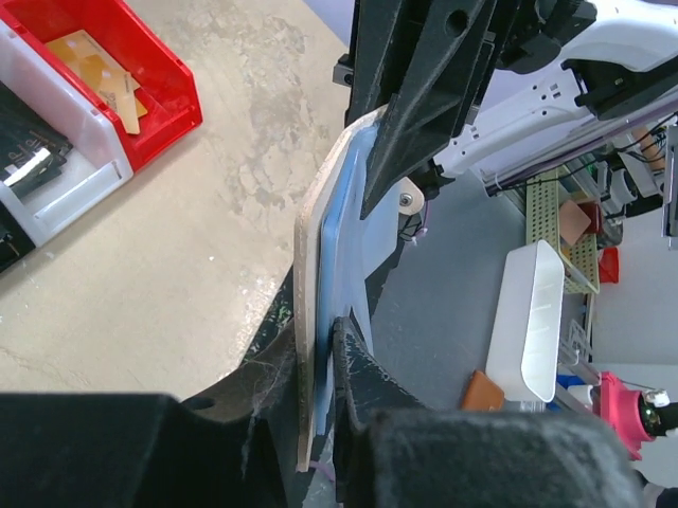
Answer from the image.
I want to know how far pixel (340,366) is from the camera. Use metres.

About 0.101 m.

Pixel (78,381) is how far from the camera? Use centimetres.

The depth is 39.3 cm.

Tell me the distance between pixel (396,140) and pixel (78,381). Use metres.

I get 0.396 m.

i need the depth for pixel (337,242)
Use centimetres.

12.0 cm from the camera.

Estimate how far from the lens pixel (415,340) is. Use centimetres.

Around 68.0 cm.

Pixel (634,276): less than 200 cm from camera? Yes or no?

No

